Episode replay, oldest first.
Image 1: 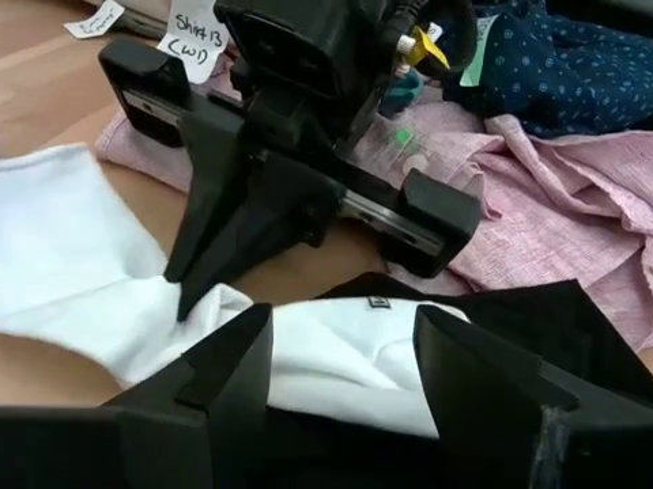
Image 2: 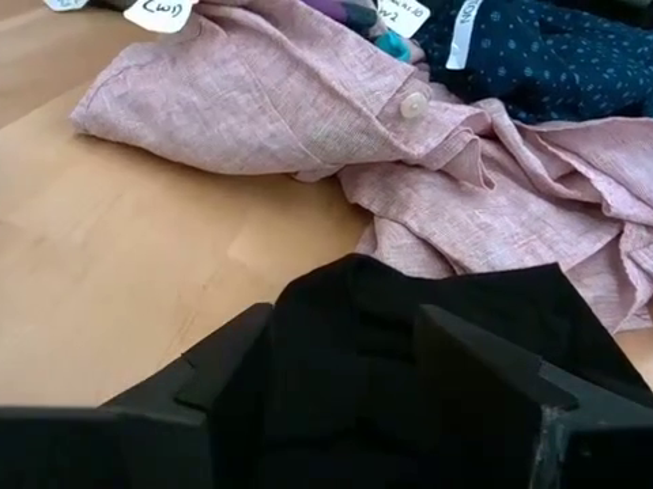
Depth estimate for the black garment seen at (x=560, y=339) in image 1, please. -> 18.1 cm
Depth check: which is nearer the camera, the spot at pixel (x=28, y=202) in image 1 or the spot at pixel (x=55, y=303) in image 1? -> the spot at pixel (x=55, y=303) in image 1
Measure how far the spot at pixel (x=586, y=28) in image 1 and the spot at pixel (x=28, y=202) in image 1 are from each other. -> 49.9 cm
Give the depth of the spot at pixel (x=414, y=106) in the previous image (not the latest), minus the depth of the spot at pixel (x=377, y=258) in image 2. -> 10.0 cm
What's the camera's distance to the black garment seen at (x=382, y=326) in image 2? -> 17.6 cm
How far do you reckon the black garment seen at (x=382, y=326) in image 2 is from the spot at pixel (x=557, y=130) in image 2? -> 19.4 cm
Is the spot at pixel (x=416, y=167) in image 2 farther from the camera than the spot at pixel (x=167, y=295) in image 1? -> yes
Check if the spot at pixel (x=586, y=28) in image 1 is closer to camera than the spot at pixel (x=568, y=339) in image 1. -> no
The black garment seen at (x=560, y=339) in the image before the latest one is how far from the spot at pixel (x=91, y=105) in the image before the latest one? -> 29.8 cm
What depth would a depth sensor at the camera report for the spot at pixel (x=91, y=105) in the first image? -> 28.1 cm
